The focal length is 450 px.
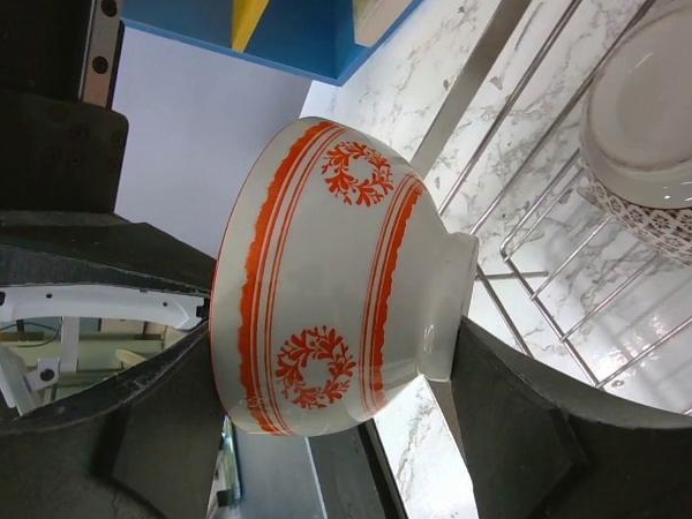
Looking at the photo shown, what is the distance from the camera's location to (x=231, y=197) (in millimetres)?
852

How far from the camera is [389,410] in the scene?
429 millimetres

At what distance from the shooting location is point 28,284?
130mm

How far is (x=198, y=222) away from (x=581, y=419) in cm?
87.2

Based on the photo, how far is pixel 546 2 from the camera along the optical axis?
30.4cm

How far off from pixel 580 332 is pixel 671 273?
60mm

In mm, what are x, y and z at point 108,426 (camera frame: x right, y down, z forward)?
(-37, 26, 70)

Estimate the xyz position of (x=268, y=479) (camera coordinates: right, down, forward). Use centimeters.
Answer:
(-12.0, 33.9, 68.9)

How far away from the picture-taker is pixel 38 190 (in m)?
0.15

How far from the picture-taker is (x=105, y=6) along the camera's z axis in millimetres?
157

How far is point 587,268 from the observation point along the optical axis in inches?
10.39

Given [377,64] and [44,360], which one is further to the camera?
[44,360]

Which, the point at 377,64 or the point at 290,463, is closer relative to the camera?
the point at 377,64

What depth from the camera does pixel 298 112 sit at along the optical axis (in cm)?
75.7

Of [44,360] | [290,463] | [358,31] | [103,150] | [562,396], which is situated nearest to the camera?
[562,396]

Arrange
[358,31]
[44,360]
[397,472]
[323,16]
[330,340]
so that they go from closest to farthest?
[330,340], [397,472], [358,31], [323,16], [44,360]

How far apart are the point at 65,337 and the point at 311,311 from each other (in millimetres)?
928

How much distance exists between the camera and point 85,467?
2.48 inches

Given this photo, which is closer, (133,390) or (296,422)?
(133,390)

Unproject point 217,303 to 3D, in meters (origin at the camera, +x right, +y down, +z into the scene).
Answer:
(-0.032, 0.011, 0.113)

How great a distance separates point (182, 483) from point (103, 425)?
0.130 feet

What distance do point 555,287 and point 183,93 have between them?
1.988 feet

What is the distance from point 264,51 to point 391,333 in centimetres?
49.2
